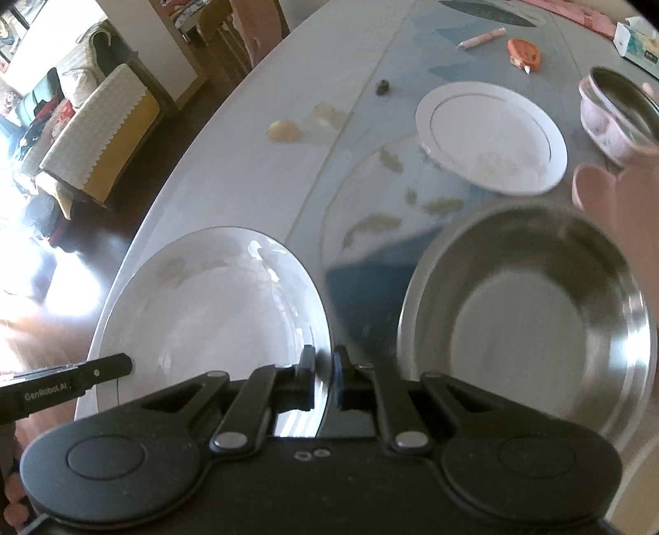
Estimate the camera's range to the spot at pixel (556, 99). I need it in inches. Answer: 9.7 inches from the camera.
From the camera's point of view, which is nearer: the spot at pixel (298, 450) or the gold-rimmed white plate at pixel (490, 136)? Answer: Should be the spot at pixel (298, 450).
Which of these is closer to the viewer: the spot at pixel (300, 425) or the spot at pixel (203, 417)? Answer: The spot at pixel (203, 417) is closer to the camera.
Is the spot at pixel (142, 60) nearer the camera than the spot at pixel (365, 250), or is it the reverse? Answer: The spot at pixel (365, 250) is closest.
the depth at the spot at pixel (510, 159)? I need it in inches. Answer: Roughly 9.2 inches from the viewpoint.
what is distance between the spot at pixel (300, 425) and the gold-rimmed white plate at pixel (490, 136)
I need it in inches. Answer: 11.7 inches
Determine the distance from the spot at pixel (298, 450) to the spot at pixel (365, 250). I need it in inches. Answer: They're about 7.8 inches apart.
